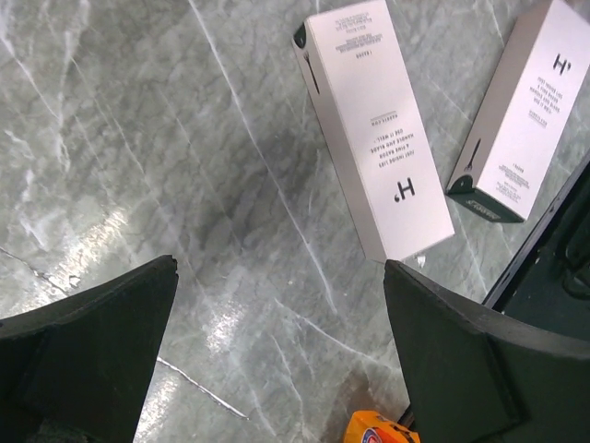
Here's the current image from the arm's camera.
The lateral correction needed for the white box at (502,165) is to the right.
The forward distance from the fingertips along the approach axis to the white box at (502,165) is 4.7in.
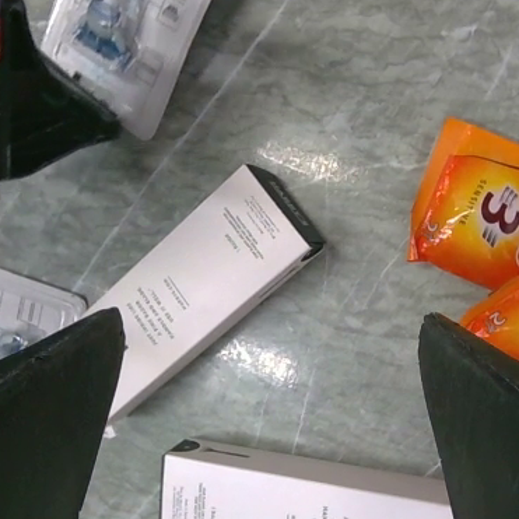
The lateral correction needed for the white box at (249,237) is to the left.
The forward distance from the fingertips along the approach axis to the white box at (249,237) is 4.1in.
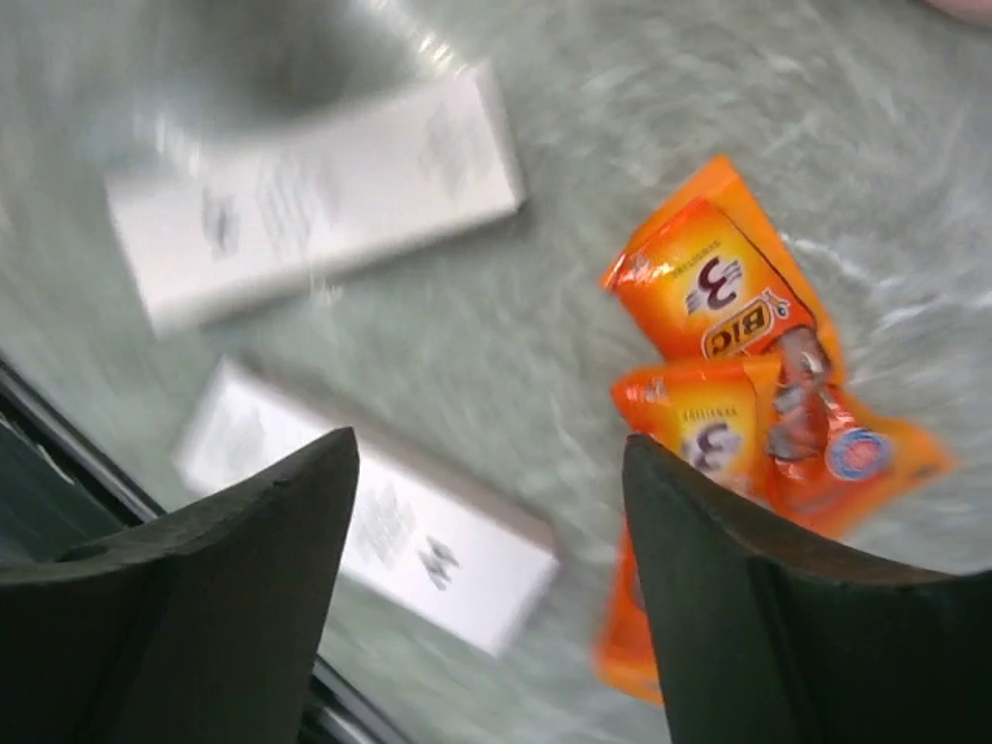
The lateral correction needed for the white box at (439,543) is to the left.
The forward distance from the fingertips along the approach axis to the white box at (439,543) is 1.2in.
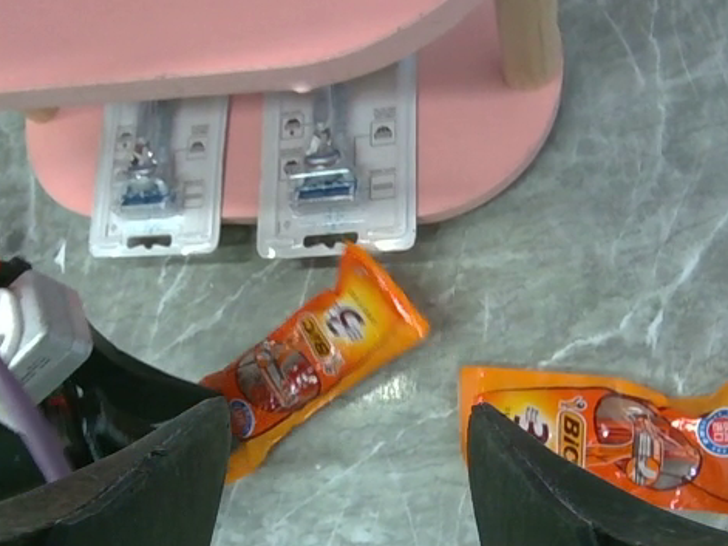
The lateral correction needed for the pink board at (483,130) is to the right.
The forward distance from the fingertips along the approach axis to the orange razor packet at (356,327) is 6.0in.
